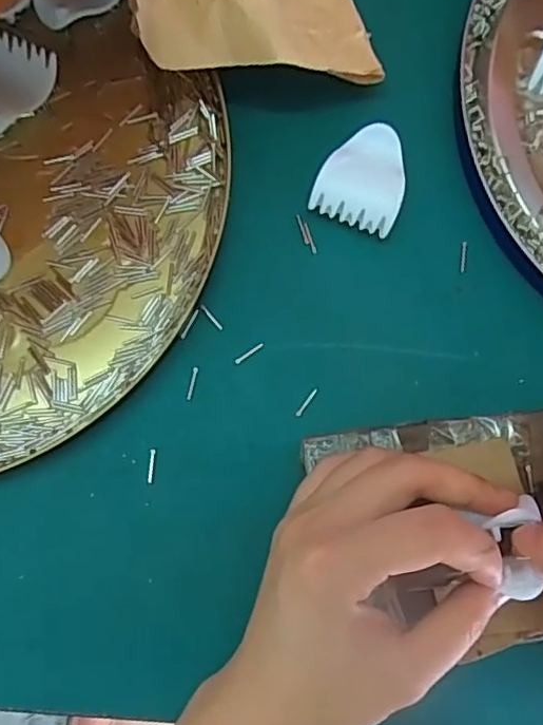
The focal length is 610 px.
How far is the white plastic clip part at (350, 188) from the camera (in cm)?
28.6
